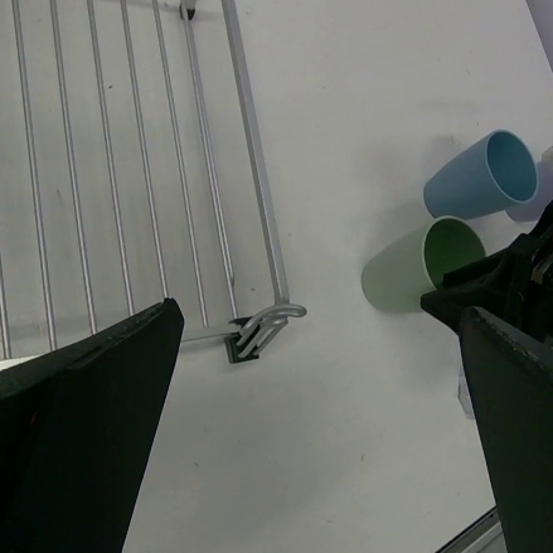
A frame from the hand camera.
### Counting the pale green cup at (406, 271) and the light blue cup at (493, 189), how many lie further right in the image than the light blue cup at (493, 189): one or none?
none

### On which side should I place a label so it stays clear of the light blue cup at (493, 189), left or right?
left

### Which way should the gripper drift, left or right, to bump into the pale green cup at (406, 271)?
right

